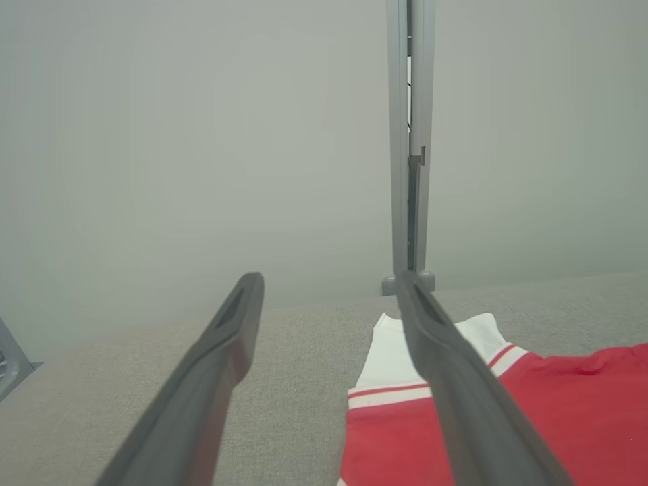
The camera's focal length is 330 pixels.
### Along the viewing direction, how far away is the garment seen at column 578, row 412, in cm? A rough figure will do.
23cm

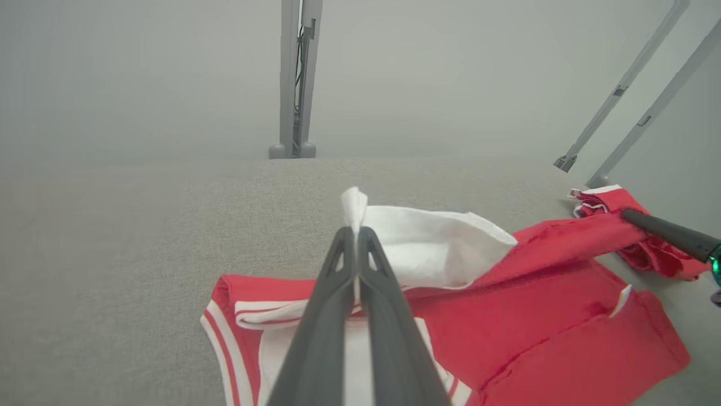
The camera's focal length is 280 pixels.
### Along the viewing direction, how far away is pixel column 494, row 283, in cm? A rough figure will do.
28cm

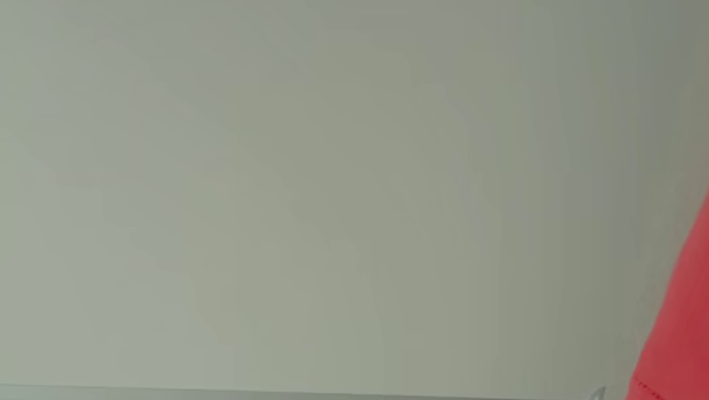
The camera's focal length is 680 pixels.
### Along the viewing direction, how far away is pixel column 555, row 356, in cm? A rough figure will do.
72cm

